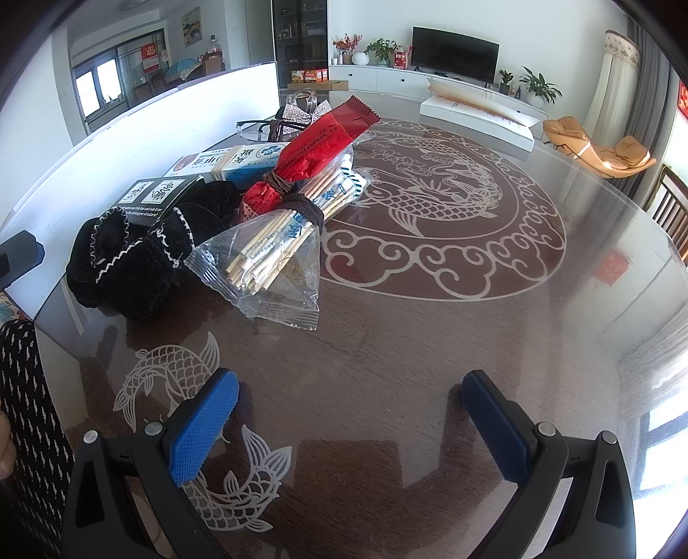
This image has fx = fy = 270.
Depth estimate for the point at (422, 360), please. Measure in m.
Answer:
0.122
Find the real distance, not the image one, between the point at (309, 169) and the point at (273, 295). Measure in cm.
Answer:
8.1
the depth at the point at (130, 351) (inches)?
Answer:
4.7
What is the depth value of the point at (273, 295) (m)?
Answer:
0.136
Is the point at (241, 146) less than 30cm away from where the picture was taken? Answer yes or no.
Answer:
Yes
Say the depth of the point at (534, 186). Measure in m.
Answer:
0.239
